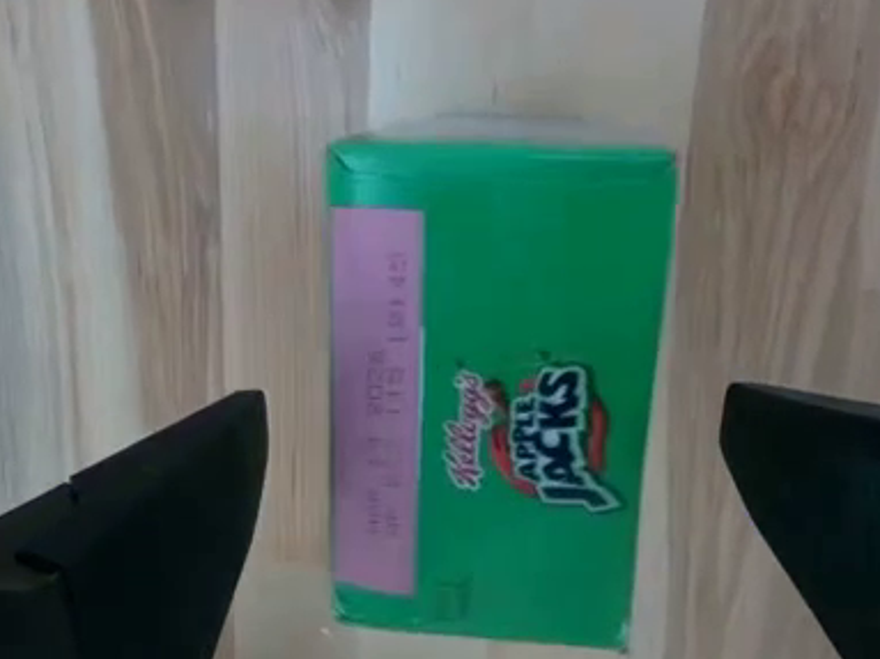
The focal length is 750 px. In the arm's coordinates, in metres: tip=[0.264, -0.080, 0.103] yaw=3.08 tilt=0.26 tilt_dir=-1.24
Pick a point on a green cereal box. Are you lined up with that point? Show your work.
Green cereal box: at (502, 214)
Going straight down, the gripper lands at: (494, 423)
Error right in the image ≈ 0.001 m
Error up in the image ≈ 0.030 m
Image right, in the arm's axes = (cos(yaw), sin(yaw)) = (cos(3.08), sin(3.08)) = (-0.998, 0.062)
Image up, in the arm's axes = (-sin(yaw), cos(yaw)) = (-0.062, -0.998)
Move = error right × image right + error up × image up = 0.001 × (-0.998, 0.062) + 0.030 × (-0.062, -0.998) = (-0.003, -0.030) m
Target = tip + move = (0.264, -0.080) + (-0.003, -0.030) = (0.261, -0.110) m
Length of the move = √((-0.003)² + (-0.030)²) = 0.030 m
Lined up (within 0.02 m)? 0.030 ≥ 0.02, so no
